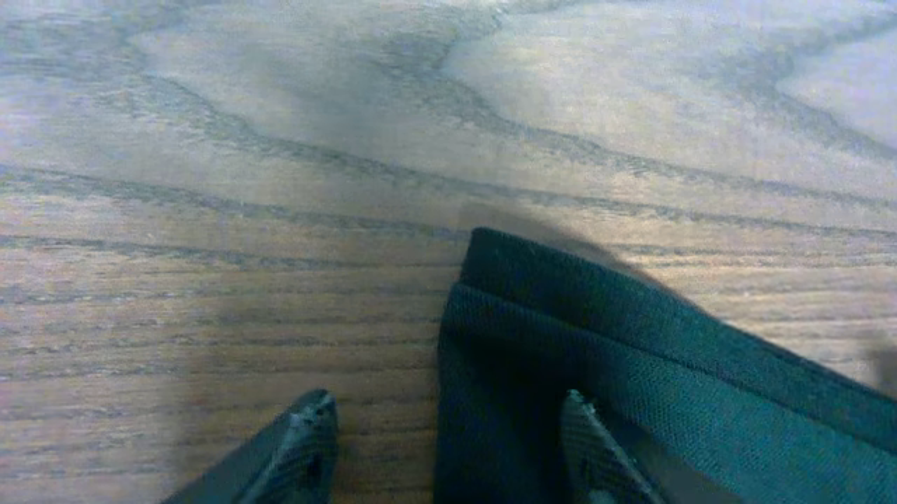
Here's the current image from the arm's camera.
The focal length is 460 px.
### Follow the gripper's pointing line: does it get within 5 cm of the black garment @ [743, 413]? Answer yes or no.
no

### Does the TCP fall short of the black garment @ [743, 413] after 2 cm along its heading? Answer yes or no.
no

